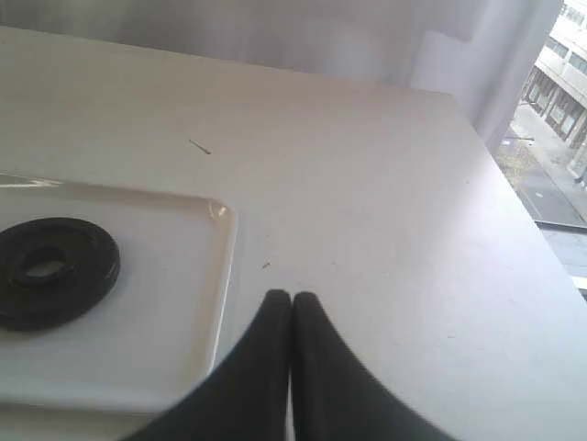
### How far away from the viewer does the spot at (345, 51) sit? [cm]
approximately 71.4 centimetres

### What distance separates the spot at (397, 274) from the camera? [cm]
approximately 38.0 centimetres

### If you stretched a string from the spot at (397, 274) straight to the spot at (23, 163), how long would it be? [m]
approximately 0.362 metres

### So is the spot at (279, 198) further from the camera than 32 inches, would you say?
no

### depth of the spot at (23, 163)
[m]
approximately 0.434 metres

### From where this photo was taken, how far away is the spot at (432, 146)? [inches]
approximately 22.3 inches

